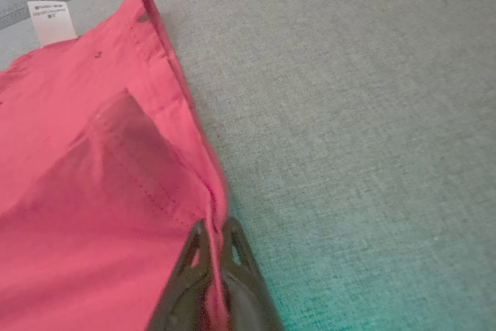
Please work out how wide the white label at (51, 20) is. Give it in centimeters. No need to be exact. 3 cm
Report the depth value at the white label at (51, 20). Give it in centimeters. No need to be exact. 21 cm
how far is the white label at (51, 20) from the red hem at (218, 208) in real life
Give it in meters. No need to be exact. 0.20 m
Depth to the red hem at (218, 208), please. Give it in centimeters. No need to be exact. 11 cm
